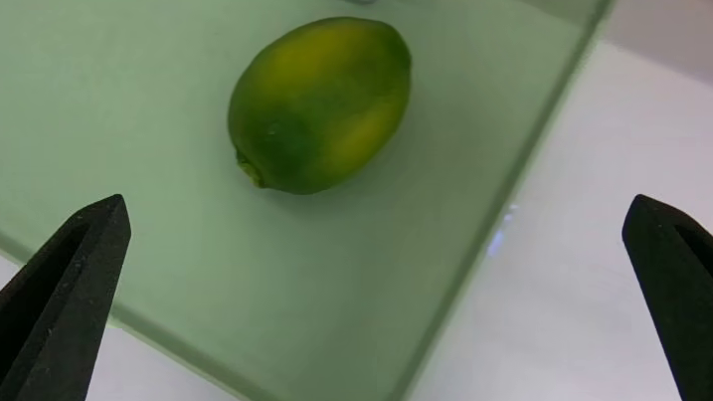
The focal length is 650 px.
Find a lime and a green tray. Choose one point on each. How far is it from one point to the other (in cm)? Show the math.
Lime: at (319, 98), depth ≈ 25.6 cm
Green tray: at (37, 38), depth ≈ 34.7 cm
Difference across the image ≈ 16.2 cm
Depth difference = 34.7 − 25.6 = 9.1 cm
Distance = √(difference across the image² + depth difference²) = √(16.2² + 9.1²) = 18.6 cm
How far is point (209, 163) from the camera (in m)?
0.323
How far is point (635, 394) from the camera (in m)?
0.282
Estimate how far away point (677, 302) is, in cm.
9.9
